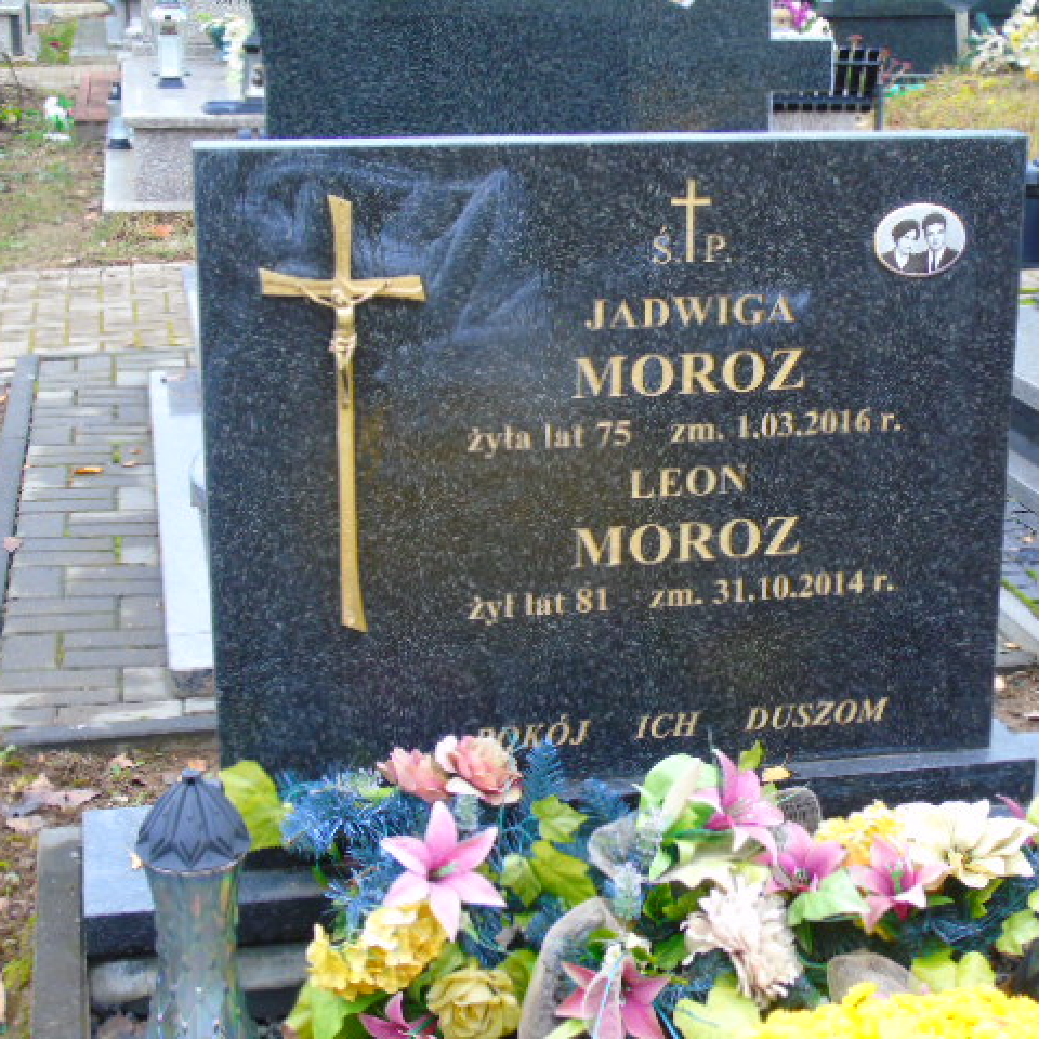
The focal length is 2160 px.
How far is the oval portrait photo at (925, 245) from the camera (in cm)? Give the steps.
Edges: (872, 241), (968, 241)
Actual size ≈ 11.8 cm
Apparent size = 968 − 872 = 96 px
Distance from the camera = focal length × actual size ÷ apparent size = 2160 × 11.8 ÷ 96 = 265.5 cm
